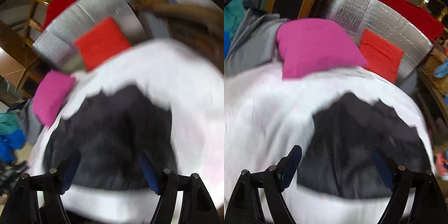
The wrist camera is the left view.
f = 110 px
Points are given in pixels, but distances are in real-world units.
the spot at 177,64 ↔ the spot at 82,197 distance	58.9cm.
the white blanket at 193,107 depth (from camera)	22.2cm.
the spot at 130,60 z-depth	50.0cm.
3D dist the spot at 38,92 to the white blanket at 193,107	86.4cm.
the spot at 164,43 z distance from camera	45.0cm.
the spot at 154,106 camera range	27.9cm.
